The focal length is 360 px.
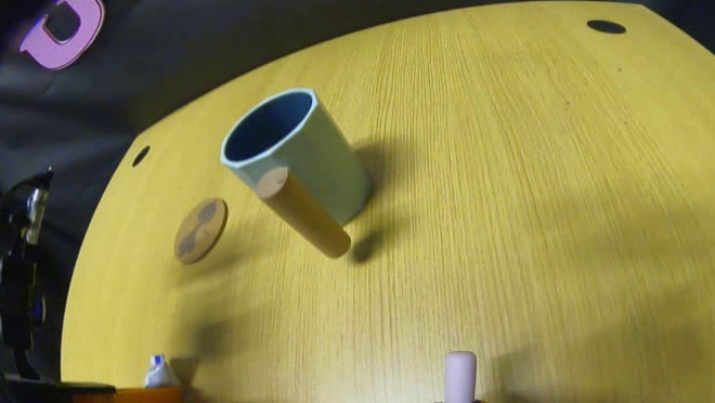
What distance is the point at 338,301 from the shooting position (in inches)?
9.17

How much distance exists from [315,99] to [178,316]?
26.1 cm

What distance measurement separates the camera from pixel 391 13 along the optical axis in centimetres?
50.1

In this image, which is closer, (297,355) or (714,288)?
(714,288)

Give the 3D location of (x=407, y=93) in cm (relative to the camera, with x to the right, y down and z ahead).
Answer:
(4.5, -12.9, 34.8)

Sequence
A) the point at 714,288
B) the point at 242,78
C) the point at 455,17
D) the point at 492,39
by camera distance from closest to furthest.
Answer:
the point at 714,288, the point at 492,39, the point at 455,17, the point at 242,78

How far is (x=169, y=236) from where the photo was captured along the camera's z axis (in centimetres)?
38.0

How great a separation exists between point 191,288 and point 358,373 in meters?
0.208

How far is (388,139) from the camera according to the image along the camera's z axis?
0.312 meters

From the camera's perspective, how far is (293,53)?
572 millimetres

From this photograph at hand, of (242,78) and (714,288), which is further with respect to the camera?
(242,78)

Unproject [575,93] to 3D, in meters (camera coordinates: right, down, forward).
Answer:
(0.186, -0.124, 0.260)

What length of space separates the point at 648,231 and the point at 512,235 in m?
0.093

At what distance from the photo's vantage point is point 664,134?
19.6 cm

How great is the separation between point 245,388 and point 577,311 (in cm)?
24.5

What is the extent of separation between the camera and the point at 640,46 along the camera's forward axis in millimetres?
276

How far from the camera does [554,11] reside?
387mm

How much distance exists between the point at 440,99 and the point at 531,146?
116 millimetres

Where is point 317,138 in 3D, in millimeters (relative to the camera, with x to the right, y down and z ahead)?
(-27, -46, 219)

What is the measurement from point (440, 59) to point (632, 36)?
0.253 m

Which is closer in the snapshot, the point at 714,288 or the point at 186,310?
the point at 714,288

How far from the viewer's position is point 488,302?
185mm

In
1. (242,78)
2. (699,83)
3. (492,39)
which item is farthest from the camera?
(242,78)
